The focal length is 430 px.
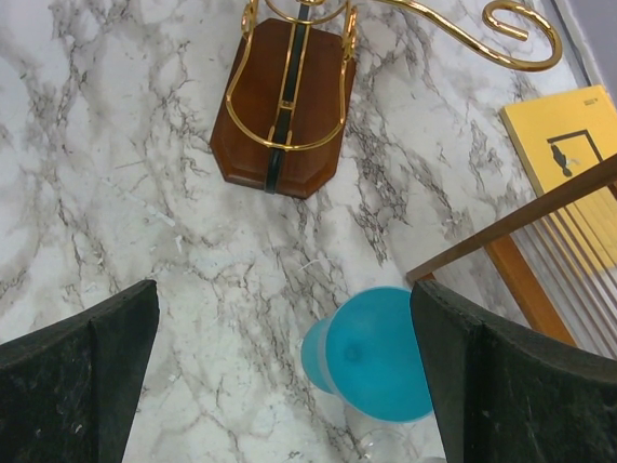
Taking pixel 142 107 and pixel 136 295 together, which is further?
pixel 142 107

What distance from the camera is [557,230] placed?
1.574 ft

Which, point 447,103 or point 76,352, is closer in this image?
point 76,352

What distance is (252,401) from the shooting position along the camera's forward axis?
1.291 ft

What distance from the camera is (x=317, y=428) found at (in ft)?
1.293

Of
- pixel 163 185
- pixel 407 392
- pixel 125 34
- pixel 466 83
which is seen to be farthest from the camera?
pixel 466 83

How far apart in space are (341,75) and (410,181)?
142 mm

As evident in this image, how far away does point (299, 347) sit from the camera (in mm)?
413

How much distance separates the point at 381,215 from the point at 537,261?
18.2 cm

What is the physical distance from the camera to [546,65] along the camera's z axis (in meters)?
0.199

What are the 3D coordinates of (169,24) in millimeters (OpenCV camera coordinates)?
(-165, -244, 499)

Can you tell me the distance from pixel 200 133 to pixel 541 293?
360 mm

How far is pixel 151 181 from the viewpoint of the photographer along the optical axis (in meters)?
0.441

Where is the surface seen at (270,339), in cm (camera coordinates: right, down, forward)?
(-3.7, 10.4, 41.2)

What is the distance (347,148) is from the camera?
1.582ft

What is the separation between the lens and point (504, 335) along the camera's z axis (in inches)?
3.60

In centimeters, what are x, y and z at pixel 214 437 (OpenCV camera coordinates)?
(-8.5, 18.6, 38.0)

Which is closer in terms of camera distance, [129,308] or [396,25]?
[129,308]

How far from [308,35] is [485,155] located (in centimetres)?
25.4

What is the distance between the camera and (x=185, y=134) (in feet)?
1.513

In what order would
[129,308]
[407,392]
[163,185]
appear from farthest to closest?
[163,185] → [407,392] → [129,308]

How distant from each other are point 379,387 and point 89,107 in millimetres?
413

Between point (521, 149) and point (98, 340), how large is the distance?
1.696 ft
